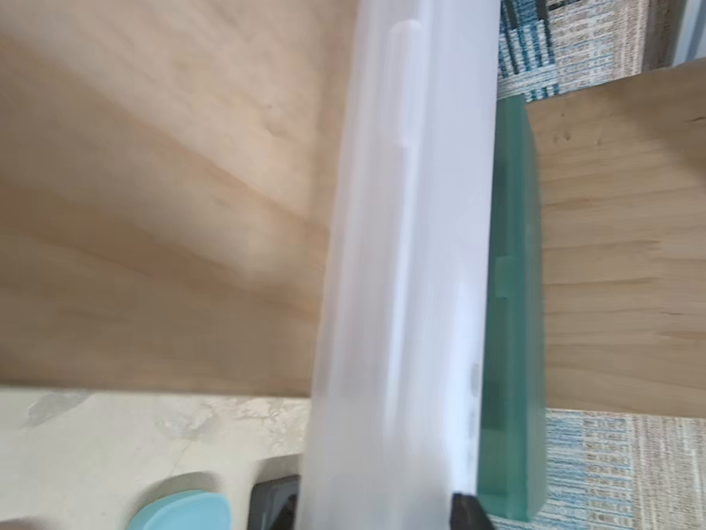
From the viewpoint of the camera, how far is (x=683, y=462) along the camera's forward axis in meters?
0.507

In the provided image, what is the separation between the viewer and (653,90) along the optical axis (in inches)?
9.57

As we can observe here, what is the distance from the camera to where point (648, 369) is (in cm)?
20.7

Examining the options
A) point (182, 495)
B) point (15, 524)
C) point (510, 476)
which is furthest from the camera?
point (182, 495)

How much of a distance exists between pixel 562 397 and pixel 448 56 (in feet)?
0.691

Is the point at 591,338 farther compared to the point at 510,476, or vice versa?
the point at 591,338

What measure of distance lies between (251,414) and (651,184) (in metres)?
0.330

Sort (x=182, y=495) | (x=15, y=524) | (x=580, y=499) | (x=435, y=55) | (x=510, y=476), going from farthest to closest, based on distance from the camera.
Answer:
(x=580, y=499)
(x=182, y=495)
(x=15, y=524)
(x=510, y=476)
(x=435, y=55)

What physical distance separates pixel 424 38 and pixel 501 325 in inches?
5.27

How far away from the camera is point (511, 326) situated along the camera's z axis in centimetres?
17.9

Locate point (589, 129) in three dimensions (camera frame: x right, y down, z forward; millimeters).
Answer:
(156, -83, 257)

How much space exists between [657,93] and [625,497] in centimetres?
54.4

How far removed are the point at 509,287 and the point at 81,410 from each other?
0.244m

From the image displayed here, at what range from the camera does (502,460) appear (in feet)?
0.534

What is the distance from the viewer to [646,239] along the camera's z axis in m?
0.223

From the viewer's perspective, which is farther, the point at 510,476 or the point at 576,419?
the point at 576,419

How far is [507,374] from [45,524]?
0.249 meters

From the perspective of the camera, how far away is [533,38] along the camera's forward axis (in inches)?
17.87

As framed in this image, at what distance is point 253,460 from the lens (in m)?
0.338

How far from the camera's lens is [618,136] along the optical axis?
0.247 m

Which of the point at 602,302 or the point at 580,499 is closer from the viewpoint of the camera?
the point at 602,302

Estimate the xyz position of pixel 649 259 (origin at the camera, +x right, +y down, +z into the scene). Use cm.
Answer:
(17.2, -0.3, 22.0)

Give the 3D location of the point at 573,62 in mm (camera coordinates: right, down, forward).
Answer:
(266, -227, 475)
